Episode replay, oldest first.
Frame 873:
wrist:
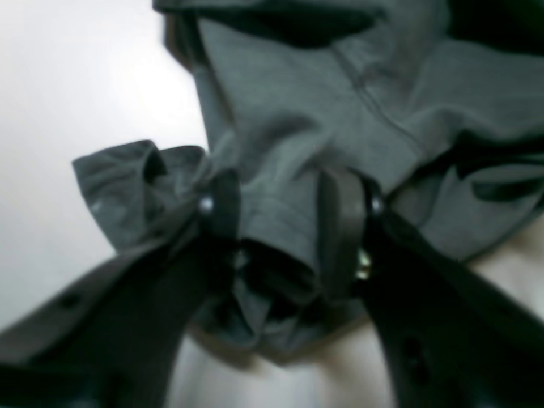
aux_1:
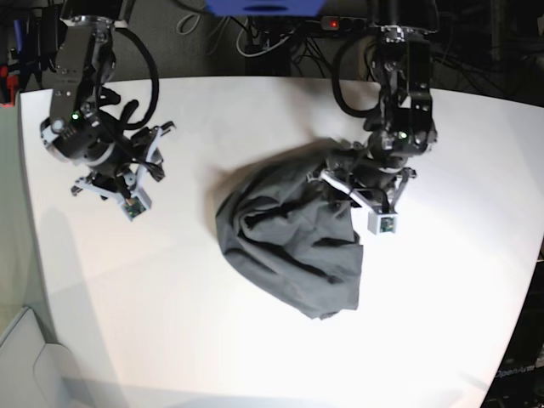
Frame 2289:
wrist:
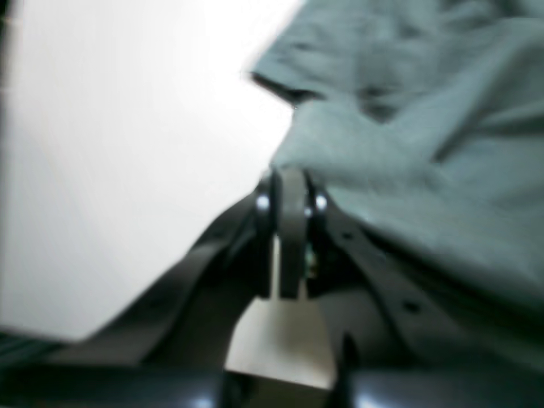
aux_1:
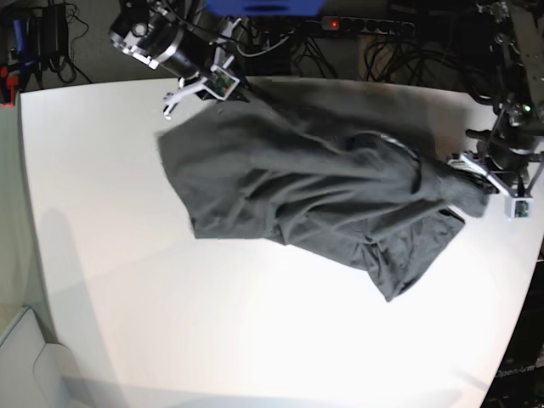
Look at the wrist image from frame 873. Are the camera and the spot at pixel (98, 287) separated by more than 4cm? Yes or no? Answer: yes
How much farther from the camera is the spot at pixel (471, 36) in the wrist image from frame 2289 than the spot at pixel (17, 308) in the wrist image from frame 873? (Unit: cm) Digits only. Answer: 5.8
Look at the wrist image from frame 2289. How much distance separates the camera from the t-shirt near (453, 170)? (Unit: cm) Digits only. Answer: 19.4
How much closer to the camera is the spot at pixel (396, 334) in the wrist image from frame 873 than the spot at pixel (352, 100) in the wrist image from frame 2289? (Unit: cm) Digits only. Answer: 12.9
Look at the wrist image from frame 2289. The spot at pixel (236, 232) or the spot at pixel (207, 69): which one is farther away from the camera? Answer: spot at pixel (207, 69)
